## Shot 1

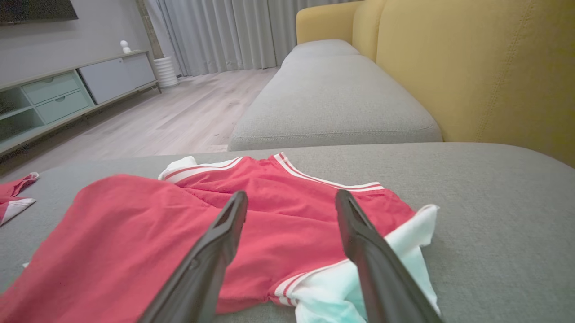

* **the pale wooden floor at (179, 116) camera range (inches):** 73.8
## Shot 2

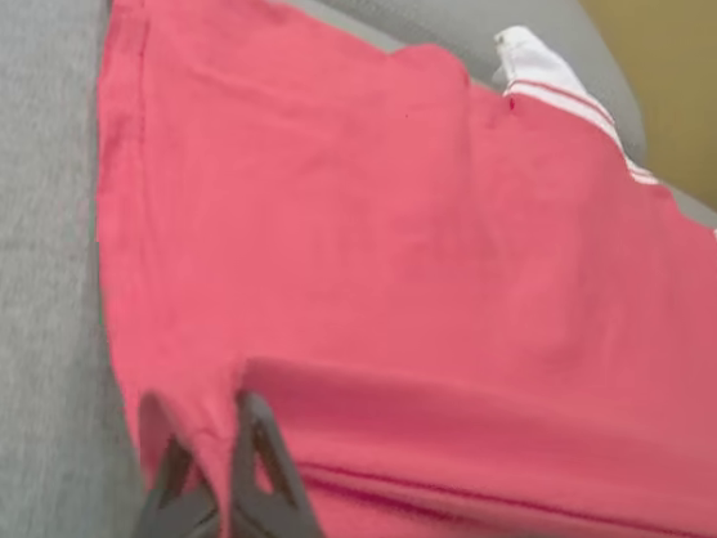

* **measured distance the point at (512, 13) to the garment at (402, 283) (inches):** 21.0
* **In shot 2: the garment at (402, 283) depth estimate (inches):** 9.7
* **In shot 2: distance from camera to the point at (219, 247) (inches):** 8.2
